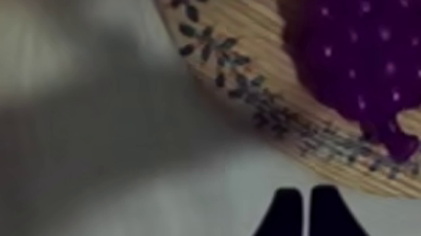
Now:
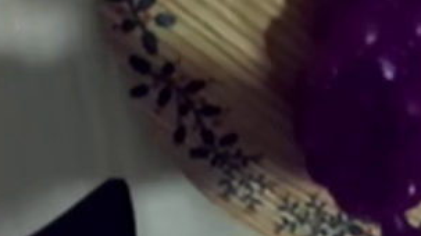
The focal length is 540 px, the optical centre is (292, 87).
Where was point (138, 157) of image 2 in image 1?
[190, 107]
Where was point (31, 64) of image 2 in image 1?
[103, 43]
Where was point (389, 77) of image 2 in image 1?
[364, 11]
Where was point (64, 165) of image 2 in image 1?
[132, 120]
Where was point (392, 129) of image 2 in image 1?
[372, 49]
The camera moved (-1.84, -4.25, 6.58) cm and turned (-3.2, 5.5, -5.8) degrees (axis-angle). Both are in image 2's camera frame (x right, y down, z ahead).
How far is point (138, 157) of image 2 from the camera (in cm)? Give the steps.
Match in image 1: (190, 107)
Lens distortion: too large to triangulate
Depth ≈ 22.5 cm
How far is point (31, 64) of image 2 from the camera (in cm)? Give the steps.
Match in image 1: (103, 43)
Lens distortion: too large to triangulate
Depth ≈ 20.8 cm
